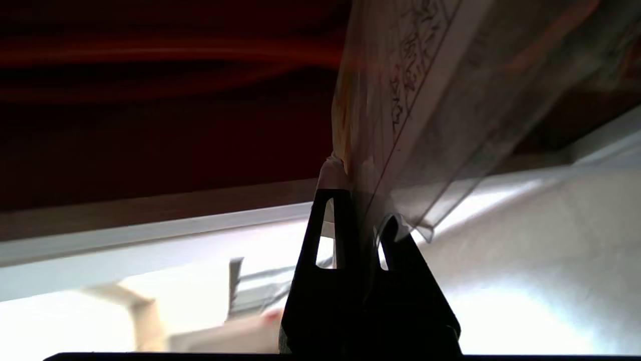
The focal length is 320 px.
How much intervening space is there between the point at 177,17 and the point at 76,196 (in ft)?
0.474

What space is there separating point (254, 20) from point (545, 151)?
319 mm

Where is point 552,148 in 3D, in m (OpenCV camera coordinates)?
(0.248, -0.037, 0.346)

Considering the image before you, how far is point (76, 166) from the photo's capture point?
9.29 inches

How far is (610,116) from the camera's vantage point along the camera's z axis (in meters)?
0.302

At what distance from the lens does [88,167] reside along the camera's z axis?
23.8 cm

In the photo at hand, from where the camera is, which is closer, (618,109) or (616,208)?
(618,109)

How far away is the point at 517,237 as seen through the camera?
1.510 metres

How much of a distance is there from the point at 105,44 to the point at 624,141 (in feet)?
1.395

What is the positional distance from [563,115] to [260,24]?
1.038 feet

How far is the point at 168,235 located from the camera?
0.223 metres

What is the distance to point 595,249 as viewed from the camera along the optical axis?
3.971ft

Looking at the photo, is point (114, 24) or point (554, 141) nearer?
point (114, 24)

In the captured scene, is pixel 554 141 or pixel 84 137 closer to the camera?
pixel 84 137

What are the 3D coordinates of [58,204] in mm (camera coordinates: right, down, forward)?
(-185, 15, 224)

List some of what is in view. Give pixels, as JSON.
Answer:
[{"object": "card", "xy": [425, 90]}]

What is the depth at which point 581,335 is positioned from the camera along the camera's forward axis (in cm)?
132.0

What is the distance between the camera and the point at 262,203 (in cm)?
23.6
